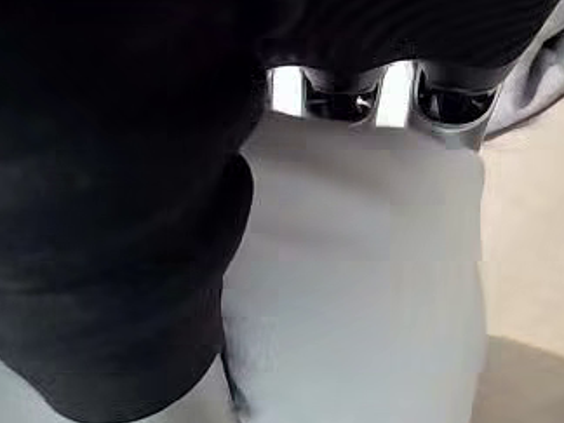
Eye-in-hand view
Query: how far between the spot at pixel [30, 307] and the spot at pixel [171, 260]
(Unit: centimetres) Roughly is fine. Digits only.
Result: 2
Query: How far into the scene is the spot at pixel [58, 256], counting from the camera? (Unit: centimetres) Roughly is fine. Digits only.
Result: 6
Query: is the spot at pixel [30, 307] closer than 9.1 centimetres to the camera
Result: Yep
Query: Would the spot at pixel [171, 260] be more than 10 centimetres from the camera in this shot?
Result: Nope
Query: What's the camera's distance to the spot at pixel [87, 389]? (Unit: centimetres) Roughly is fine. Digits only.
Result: 7
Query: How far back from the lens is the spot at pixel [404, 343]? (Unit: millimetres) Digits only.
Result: 91
